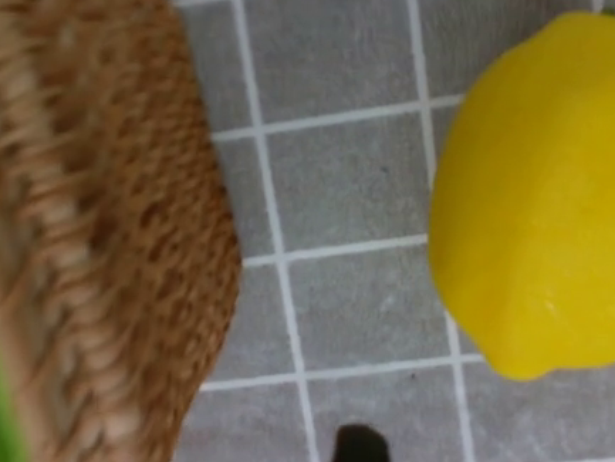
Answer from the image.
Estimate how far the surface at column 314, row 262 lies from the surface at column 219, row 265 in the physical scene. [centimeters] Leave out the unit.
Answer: 3.7
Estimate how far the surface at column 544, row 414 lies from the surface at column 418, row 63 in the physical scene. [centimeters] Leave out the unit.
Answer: 11.3
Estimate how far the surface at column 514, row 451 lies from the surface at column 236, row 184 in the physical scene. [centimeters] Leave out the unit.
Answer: 12.0
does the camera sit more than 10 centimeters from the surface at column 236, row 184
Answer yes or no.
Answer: yes
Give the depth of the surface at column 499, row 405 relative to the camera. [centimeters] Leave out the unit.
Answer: 26.3
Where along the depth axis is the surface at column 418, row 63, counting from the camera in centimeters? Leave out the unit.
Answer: 23.5
